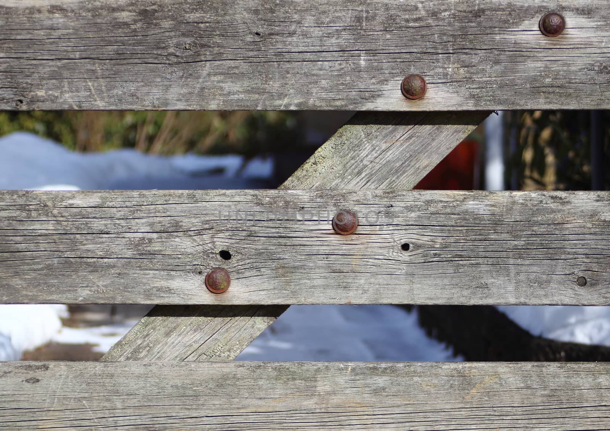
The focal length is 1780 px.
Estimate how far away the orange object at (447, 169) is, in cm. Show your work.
Edges: (414, 187), (473, 187)
Real size ≈ 16.0 cm
Size in the image = 473 - 414 = 59 px
Depth = focal length · real size / size in the image = 1780 · 16.0 / 59 = 482.7 cm
